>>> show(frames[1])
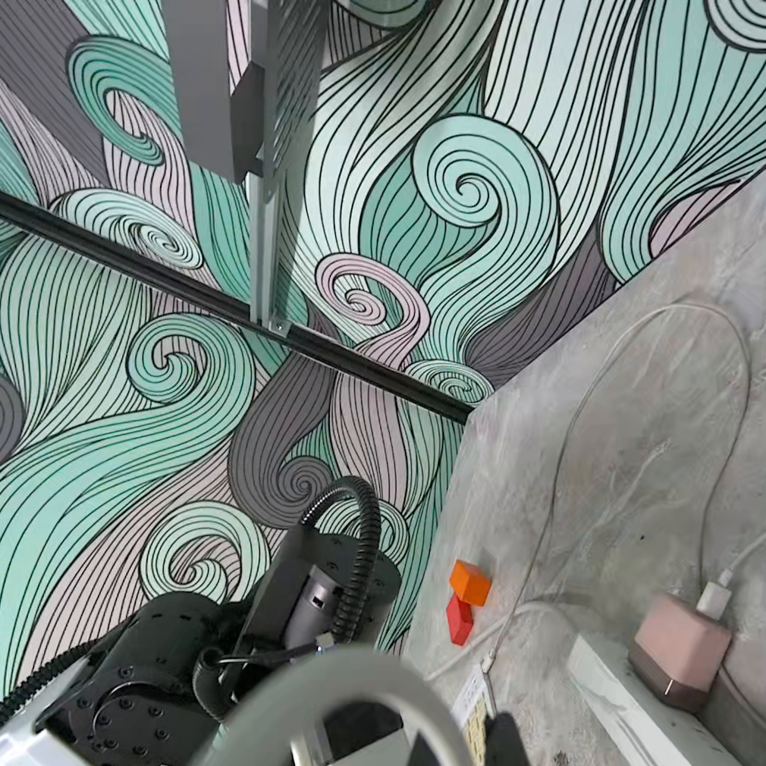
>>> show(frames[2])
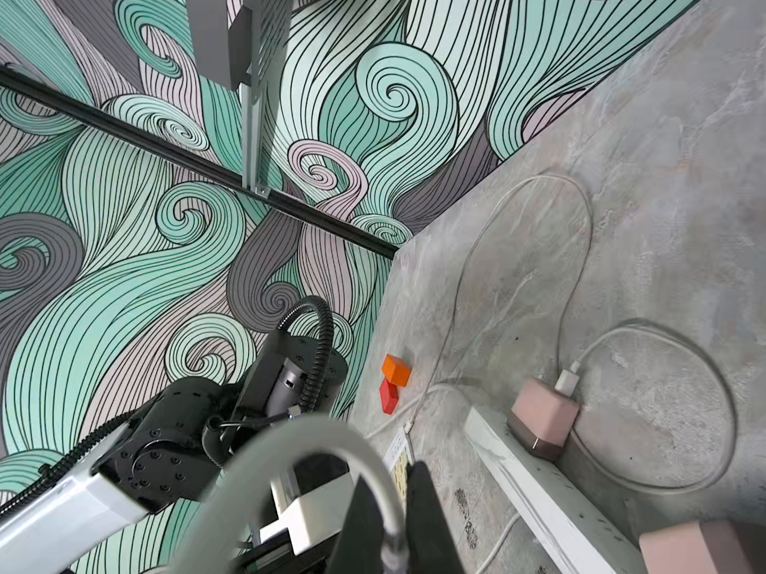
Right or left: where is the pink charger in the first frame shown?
Right

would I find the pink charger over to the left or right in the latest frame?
Right

